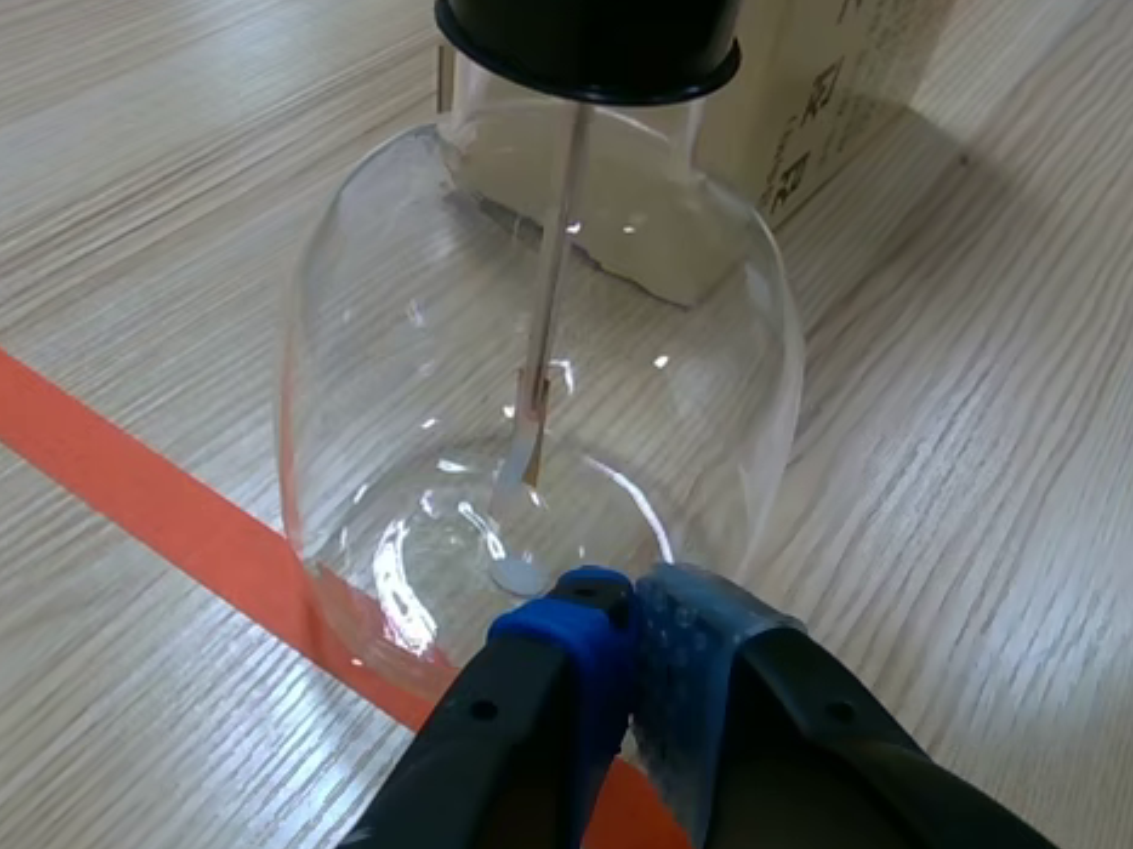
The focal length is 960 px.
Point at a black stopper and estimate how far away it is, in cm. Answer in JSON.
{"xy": [585, 35], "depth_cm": 10.9}
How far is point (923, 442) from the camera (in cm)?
25.4
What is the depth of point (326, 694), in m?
0.190
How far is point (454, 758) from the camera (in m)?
0.084
